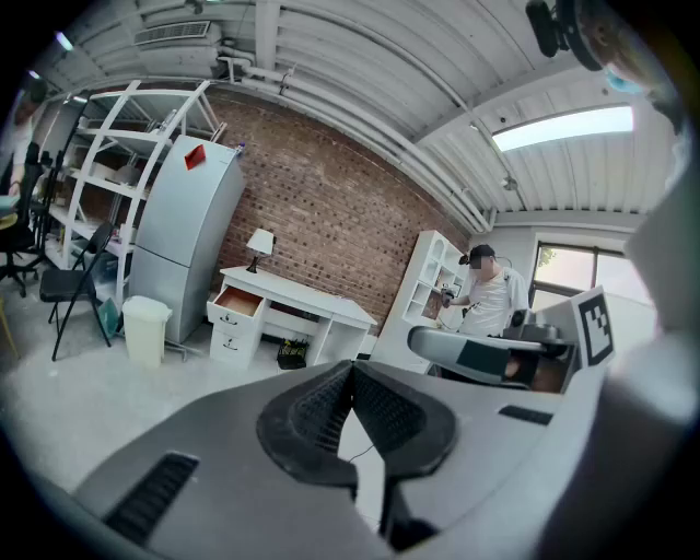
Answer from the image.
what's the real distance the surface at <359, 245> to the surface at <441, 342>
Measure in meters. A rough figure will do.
1.91 m

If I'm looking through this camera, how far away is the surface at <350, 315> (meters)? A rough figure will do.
1.32 m

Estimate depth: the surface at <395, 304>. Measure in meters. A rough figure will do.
2.19 m

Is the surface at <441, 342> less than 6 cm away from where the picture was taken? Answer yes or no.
no

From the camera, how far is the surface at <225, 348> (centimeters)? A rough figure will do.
107 cm

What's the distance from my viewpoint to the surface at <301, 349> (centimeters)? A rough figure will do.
174 cm

